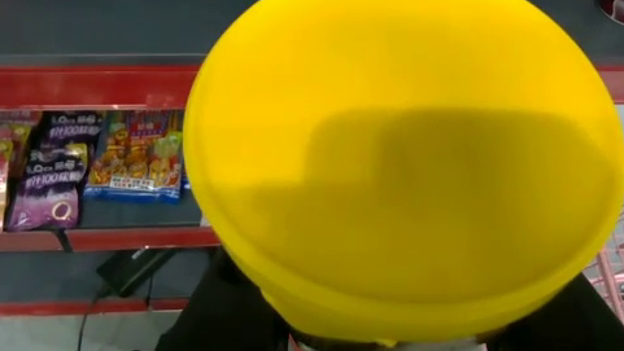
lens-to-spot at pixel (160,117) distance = 802 mm
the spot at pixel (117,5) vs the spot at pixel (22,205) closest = the spot at pixel (117,5)
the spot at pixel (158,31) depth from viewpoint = 395 mm
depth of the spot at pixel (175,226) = 750 mm
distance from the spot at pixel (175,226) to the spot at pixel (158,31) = 426 mm
